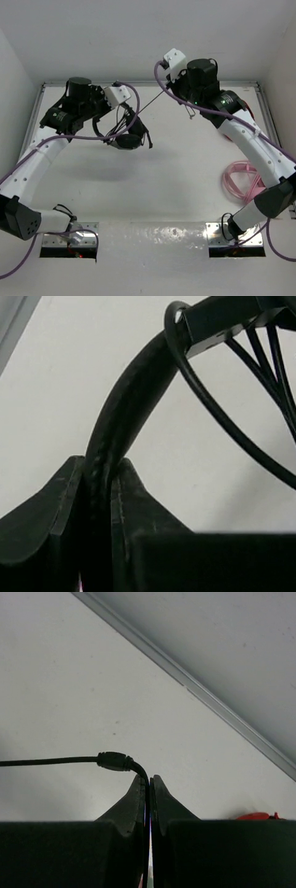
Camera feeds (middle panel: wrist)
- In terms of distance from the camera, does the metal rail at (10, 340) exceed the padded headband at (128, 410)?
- yes
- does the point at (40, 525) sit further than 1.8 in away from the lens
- yes
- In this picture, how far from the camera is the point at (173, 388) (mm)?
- It's 445 mm away.
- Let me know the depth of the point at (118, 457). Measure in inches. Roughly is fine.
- Maybe 5 in.
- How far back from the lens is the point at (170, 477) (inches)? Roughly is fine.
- Estimated at 18 in.
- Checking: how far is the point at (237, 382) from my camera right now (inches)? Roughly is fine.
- Roughly 16 in.
